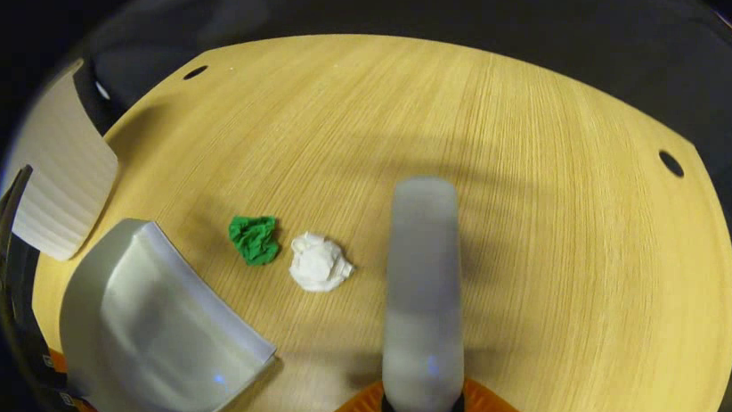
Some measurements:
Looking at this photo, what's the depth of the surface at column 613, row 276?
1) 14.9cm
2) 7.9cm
1) 14.9cm
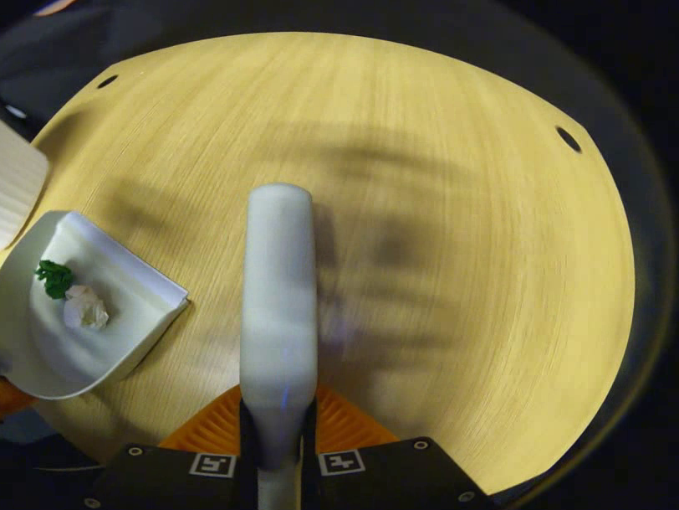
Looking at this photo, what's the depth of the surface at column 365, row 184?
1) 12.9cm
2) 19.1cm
2) 19.1cm
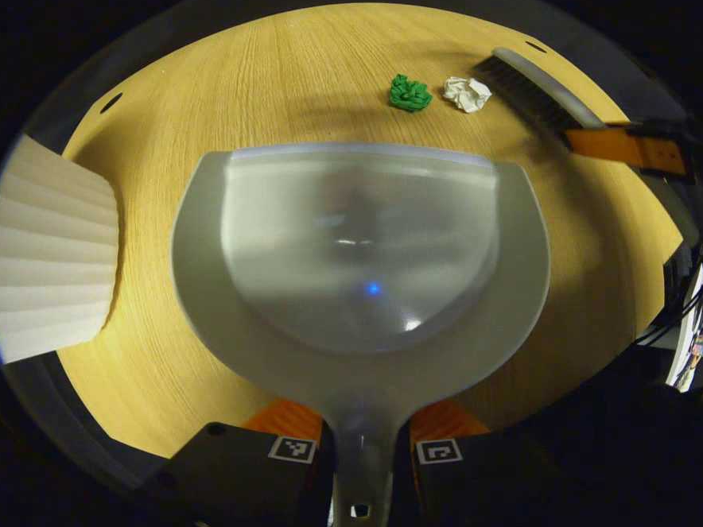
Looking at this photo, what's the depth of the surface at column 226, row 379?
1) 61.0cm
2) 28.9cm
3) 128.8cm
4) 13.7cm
4) 13.7cm
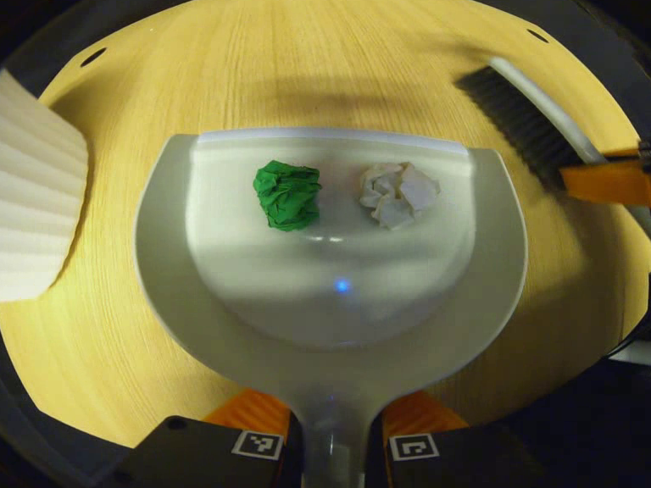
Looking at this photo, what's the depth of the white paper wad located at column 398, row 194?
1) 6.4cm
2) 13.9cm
2) 13.9cm
